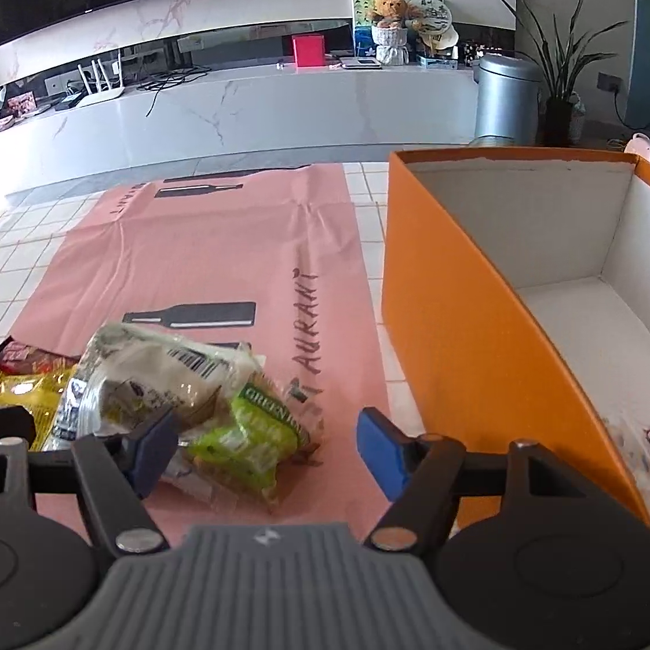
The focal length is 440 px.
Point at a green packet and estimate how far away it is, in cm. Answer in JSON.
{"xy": [263, 435], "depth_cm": 17.7}
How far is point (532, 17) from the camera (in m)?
1.298
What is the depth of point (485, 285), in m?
0.139
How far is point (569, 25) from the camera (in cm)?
127.2
